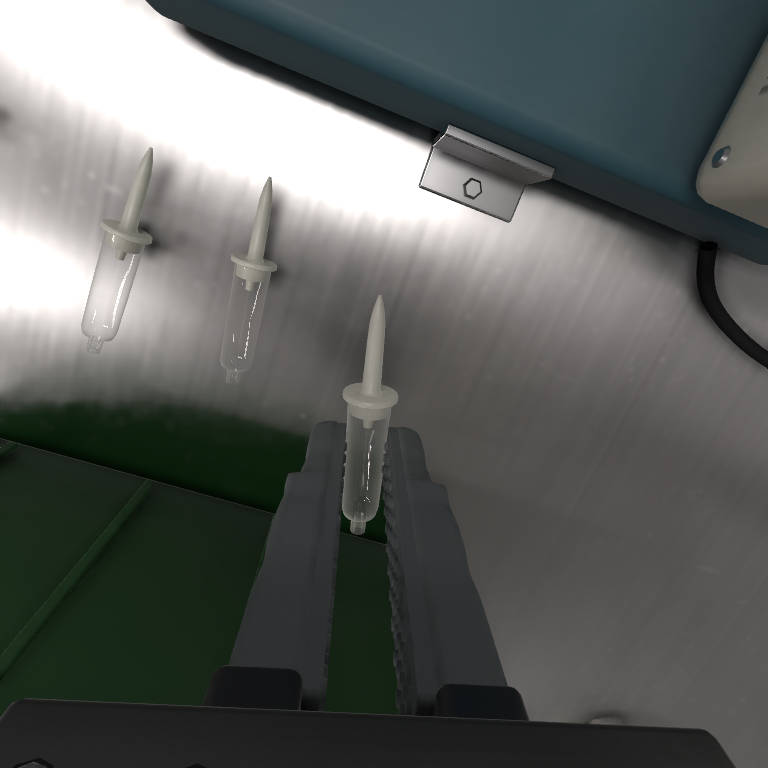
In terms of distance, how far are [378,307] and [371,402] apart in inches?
1.12

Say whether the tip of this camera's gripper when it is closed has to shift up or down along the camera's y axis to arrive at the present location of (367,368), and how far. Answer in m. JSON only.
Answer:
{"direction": "up", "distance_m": 0.026}

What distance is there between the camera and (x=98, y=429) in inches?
8.55

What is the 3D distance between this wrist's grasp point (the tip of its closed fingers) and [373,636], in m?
0.074

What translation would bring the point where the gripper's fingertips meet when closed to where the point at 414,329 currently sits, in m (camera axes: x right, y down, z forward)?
(0.020, -0.045, 0.043)

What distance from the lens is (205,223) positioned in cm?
19.2

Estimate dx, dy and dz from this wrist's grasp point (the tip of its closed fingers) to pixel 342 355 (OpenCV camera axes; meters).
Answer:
(-0.012, -0.034, 0.045)

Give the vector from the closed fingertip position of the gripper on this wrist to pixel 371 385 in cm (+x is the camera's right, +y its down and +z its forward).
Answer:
(0.3, -2.1, -1.7)

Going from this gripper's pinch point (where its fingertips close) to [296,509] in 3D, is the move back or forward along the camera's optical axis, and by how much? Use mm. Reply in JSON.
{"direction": "back", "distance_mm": 57}

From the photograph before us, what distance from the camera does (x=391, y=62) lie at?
13.3 cm

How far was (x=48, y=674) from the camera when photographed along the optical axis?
12.9 centimetres

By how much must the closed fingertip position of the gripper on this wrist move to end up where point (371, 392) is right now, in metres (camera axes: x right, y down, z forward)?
(0.003, -0.019, -0.016)

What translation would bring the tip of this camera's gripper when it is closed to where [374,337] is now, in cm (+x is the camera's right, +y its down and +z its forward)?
(0.4, -3.5, -2.2)

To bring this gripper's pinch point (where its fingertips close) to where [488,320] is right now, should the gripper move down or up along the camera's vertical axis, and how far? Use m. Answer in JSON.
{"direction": "up", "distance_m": 0.049}

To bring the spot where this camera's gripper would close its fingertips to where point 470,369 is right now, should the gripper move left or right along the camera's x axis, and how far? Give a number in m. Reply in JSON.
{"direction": "right", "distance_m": 0.045}

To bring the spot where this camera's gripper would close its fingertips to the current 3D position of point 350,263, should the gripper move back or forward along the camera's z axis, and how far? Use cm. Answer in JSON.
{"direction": "forward", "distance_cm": 3.3}

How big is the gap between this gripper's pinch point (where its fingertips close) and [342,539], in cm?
8.4

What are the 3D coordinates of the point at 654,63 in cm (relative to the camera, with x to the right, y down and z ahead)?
(7.6, -9.0, 13.5)
